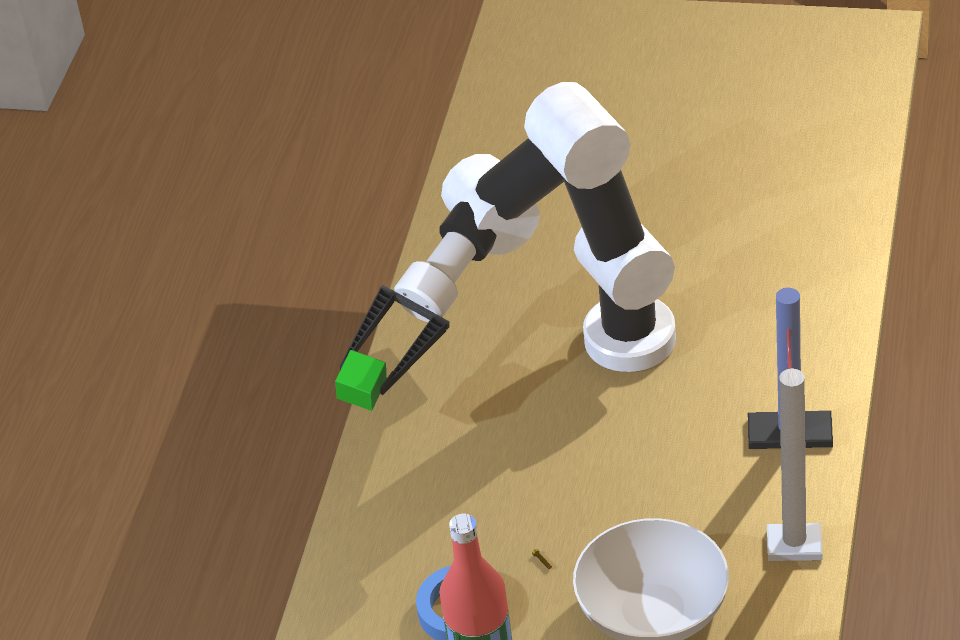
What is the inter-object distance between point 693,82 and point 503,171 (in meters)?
0.66

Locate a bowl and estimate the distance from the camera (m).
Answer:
[651,580], 3.221 m

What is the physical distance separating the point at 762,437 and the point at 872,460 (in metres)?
0.85

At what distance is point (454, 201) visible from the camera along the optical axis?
3.45 m

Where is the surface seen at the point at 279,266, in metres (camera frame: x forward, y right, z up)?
(4.640, -0.357, 0.095)

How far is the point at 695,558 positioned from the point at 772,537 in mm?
106

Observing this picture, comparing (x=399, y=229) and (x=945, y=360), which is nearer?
(x=945, y=360)

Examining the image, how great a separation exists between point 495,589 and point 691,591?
0.33 meters

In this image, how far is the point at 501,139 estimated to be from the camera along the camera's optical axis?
12.694ft

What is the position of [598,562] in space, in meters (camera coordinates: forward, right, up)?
(3.211, 0.146, -0.299)

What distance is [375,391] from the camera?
331.5cm

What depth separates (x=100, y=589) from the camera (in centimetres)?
412.8

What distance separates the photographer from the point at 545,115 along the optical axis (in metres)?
3.23

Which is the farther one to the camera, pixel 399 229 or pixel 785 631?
pixel 399 229

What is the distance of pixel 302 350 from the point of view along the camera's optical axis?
4478 mm

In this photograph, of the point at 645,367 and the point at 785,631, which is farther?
the point at 645,367

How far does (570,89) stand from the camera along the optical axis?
10.653ft

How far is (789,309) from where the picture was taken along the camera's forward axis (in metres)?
3.21

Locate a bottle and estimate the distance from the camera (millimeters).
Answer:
(472, 589), 2961 millimeters
